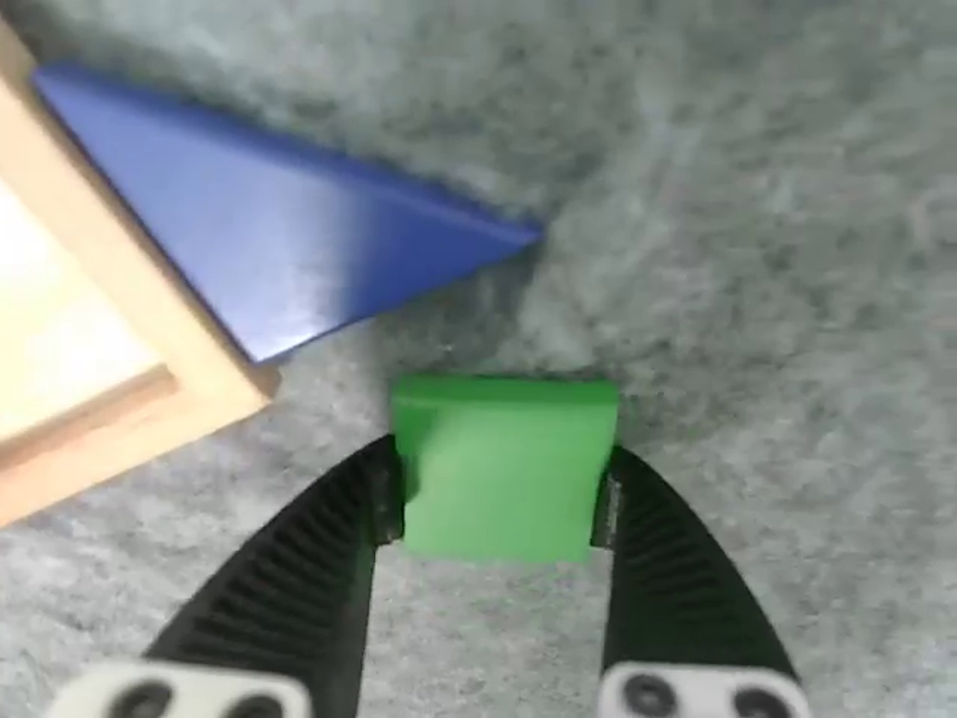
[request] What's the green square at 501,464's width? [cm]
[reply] 4.0
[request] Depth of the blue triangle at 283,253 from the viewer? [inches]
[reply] 4.0
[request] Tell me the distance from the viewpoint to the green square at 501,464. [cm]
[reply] 11.8
